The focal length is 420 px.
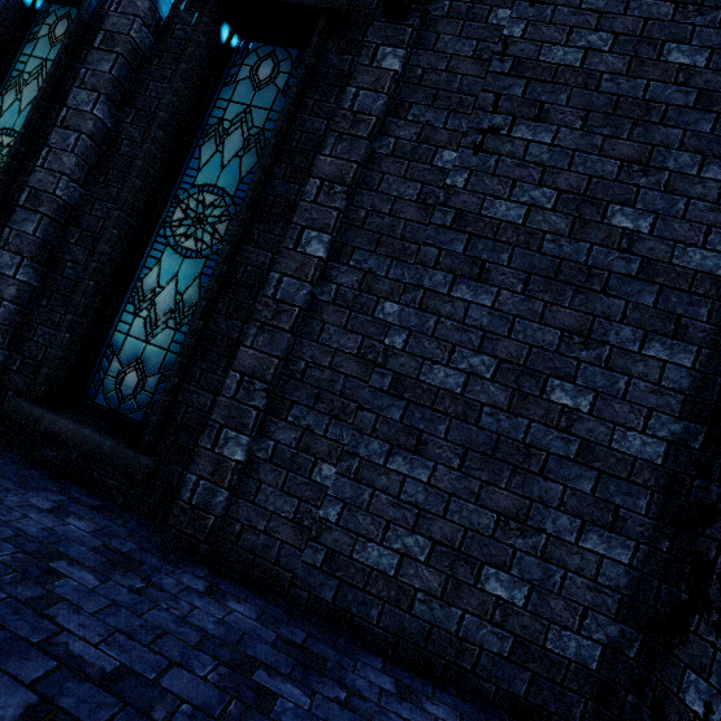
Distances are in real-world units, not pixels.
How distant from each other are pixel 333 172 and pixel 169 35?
115 inches

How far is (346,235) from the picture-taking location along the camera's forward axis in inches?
152

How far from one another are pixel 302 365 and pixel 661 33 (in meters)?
4.25

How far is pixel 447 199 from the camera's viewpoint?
3820mm

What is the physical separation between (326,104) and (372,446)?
3.52 m

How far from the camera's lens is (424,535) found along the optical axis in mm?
3260

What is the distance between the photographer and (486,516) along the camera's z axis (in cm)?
324

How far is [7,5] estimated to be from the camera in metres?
5.32

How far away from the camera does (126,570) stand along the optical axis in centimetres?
278

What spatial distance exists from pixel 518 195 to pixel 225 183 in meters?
3.06

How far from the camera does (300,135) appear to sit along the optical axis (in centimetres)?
438

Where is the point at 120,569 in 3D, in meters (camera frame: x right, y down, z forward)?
(-1.69, 1.47, 2.76)

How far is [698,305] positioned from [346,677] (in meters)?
3.74

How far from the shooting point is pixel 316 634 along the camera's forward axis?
116 inches

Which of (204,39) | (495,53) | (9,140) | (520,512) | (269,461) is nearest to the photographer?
(520,512)

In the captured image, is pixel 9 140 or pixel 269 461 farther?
pixel 9 140

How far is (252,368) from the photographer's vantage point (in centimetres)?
365

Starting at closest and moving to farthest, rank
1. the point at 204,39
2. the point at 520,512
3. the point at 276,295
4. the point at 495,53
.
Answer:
the point at 520,512
the point at 276,295
the point at 495,53
the point at 204,39

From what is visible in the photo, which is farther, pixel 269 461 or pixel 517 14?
pixel 517 14

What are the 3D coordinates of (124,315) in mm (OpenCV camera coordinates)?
(-2618, -495, 4496)

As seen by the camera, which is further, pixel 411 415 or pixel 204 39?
pixel 204 39

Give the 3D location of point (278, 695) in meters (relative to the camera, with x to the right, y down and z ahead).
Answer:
(-0.45, 1.85, 2.18)

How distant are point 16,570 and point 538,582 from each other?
350 centimetres
